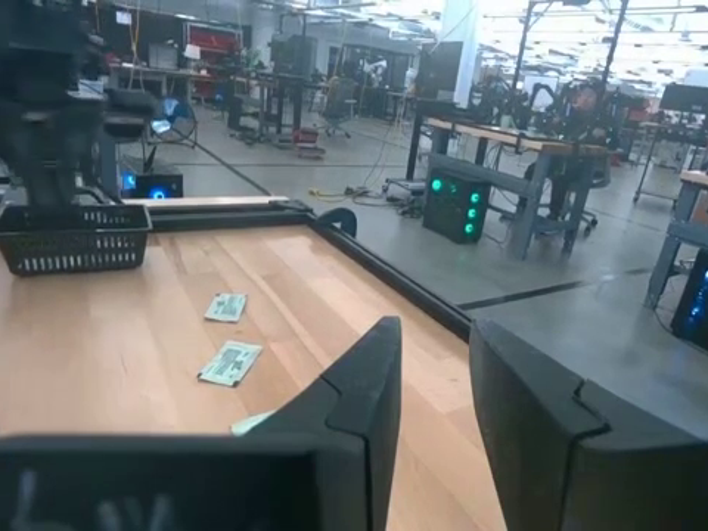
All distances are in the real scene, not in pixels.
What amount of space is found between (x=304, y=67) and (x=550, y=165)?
2.551 m

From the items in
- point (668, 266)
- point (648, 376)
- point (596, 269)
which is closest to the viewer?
point (648, 376)

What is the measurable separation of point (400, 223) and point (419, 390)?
11.292 feet

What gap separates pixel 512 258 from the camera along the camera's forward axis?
3310 millimetres

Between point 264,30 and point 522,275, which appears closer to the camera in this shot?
point 522,275

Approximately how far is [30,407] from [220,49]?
15.523ft

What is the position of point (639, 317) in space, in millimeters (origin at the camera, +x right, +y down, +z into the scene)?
(1643, 301, 2632)

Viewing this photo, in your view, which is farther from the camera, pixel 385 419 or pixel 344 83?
pixel 344 83

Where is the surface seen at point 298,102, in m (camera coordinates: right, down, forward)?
(-0.538, -1.616, 4.749)

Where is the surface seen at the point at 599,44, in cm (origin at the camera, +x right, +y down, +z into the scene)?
(198.8, -178.4, 369.6)

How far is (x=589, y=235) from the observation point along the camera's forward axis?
396.0 cm

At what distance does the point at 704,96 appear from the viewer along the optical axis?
3.380 meters

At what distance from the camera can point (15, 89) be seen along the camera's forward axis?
15.13 inches

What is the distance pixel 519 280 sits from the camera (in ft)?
9.674

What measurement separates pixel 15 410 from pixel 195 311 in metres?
0.185

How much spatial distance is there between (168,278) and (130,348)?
15.7cm

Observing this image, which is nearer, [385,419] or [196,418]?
[385,419]

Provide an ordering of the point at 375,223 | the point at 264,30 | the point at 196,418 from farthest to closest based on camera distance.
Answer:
the point at 264,30, the point at 375,223, the point at 196,418

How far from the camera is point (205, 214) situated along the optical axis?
0.784 meters

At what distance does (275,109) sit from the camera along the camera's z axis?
4.823 m

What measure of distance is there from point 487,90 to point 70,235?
3350 millimetres

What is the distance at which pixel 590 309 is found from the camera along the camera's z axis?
2693mm

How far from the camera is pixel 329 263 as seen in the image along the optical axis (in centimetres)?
68.1
